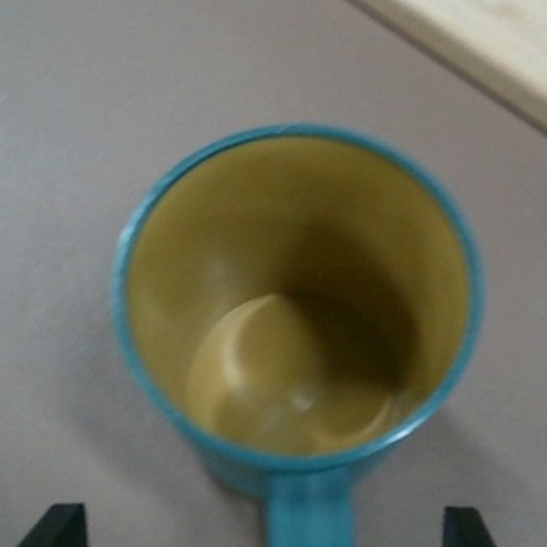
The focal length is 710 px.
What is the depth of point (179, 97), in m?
0.295
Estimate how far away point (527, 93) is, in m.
0.288
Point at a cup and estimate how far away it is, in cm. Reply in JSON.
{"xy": [296, 276], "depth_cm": 24.3}
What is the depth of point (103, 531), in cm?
22.3
